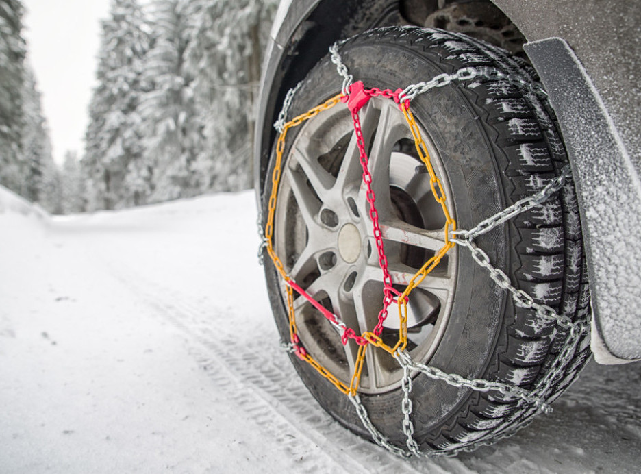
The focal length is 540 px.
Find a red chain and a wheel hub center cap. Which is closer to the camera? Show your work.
Red chain: at (387, 286), depth ≈ 85.0 cm
Wheel hub center cap: at (349, 243), depth ≈ 94.2 cm
Comparison: 85.0 < 94.2
Closer to the camera: red chain
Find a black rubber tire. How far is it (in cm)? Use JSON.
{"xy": [482, 185], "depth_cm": 72.4}
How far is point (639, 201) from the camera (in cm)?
59.5
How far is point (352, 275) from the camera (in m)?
0.95
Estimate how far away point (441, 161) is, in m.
0.77
